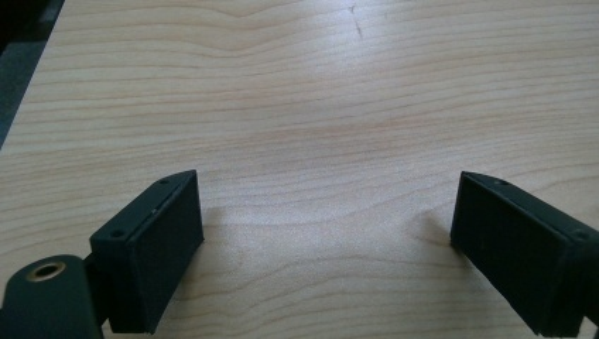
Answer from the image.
The estimated depth of the spot at pixel (74, 13) from the camera is 0.15 m.
For the spot at pixel (472, 78) versus the spot at pixel (386, 274), the deeper object is the spot at pixel (472, 78).
The depth at the spot at pixel (317, 194) is 0.11 m.
